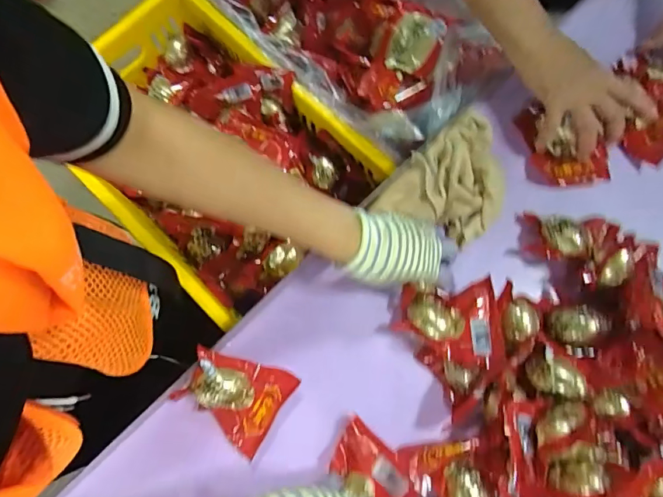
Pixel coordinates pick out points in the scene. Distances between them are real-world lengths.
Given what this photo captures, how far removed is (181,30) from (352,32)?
0.26 meters

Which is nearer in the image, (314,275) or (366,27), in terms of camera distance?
(314,275)

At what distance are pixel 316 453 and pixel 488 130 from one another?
1.401 feet

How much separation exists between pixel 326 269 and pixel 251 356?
5.15 inches

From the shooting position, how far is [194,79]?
2.069 ft

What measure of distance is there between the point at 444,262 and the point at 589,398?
0.633 ft

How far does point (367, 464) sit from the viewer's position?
0.45m

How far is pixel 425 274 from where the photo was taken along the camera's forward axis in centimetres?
44.9

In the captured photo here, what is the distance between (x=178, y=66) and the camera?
683 millimetres

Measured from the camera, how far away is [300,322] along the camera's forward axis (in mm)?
519

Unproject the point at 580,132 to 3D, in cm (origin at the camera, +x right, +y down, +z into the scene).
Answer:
(29.2, -13.7, 52.3)

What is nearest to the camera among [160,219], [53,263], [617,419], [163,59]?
[53,263]

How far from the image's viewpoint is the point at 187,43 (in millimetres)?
686

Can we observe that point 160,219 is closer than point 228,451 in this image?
No

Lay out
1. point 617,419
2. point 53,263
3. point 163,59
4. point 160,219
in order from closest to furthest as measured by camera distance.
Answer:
point 53,263, point 617,419, point 160,219, point 163,59

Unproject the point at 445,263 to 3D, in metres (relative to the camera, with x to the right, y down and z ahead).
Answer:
(0.124, 0.016, 0.484)

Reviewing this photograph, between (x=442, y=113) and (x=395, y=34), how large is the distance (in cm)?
13.2

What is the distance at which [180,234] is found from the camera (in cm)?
62.0

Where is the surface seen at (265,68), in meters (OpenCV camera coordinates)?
(-0.092, -0.250, 0.619)

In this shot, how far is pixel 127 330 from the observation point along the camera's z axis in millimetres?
437

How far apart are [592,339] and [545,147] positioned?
236mm

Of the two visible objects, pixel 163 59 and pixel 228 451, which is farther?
pixel 163 59

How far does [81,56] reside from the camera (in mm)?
255
